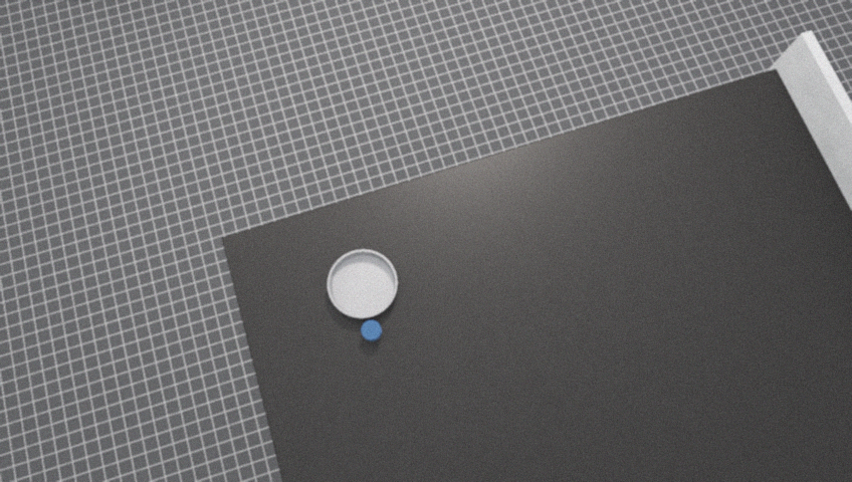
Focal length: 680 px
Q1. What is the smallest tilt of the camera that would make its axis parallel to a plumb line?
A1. 16 degrees

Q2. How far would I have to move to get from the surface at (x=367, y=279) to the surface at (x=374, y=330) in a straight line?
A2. 9.8 cm

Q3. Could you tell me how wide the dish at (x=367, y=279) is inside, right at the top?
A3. 11.8 cm

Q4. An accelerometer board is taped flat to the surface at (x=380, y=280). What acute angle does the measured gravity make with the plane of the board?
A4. 90 degrees

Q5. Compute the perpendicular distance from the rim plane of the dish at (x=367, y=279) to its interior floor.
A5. 1.6 cm

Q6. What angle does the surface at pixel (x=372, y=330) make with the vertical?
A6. 90 degrees

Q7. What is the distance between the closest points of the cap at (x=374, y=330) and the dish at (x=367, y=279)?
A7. 0.7 cm

